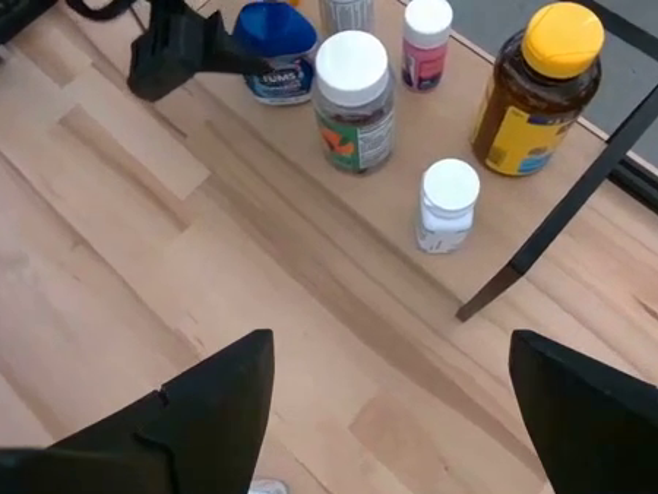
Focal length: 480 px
(1) How far do the arm's fingertips sit from the pink bottle seen at (x=427, y=41)?
Solution: 13.4 inches
